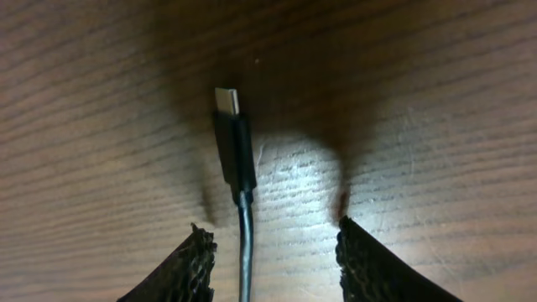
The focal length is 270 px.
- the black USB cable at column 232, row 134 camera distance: 7.9 centimeters
